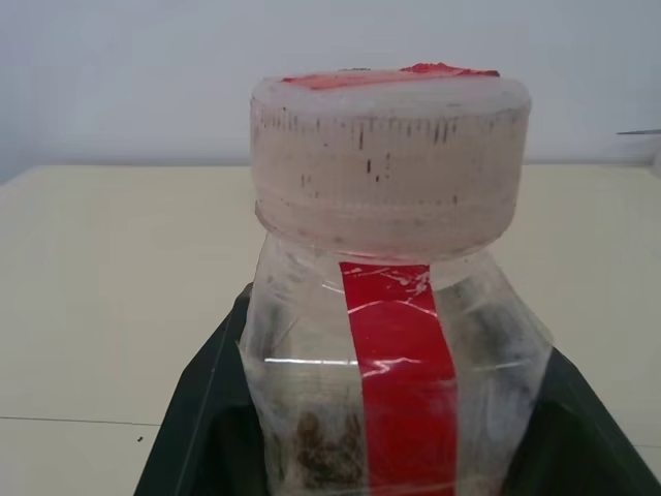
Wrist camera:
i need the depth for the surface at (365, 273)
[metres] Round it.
0.07 metres

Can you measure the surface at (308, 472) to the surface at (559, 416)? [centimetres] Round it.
4 centimetres

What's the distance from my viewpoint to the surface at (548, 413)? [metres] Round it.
0.06 metres

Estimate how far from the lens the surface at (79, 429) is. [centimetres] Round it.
21 centimetres

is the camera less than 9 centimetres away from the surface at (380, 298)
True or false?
True

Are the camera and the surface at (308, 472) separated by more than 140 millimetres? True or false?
False

